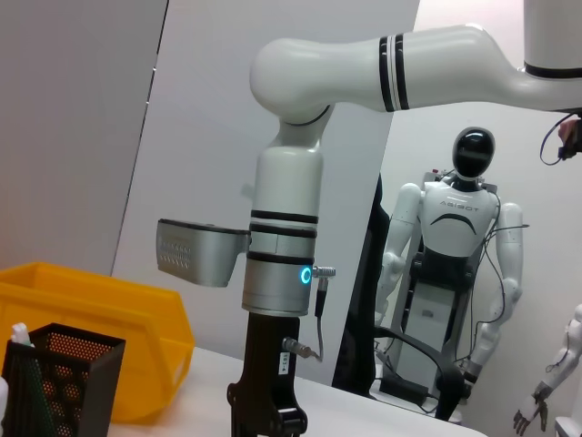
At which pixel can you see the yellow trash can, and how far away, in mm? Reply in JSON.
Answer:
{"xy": [101, 319], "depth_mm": 556}

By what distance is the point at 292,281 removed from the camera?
0.499 metres

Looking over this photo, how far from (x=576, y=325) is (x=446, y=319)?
1.684 ft

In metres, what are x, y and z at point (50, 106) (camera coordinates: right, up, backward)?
(-0.288, 0.141, -0.689)

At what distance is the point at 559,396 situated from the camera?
8.767 feet

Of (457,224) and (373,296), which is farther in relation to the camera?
(457,224)

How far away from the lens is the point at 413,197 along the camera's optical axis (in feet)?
7.665

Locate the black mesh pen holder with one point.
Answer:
(59, 377)

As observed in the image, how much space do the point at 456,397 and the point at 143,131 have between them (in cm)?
95.1

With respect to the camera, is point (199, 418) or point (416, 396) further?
point (416, 396)

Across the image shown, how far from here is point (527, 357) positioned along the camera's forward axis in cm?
264.9

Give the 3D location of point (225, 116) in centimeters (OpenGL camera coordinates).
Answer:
(-9.5, 16.8, -90.1)

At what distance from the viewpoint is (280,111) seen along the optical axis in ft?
1.644

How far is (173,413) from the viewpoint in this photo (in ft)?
2.042

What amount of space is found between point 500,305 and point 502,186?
633 mm

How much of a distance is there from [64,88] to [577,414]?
272.3cm

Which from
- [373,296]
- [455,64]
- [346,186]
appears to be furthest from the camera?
[373,296]

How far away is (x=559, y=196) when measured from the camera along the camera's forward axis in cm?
257.4

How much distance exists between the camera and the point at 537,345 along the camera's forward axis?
2.638 m
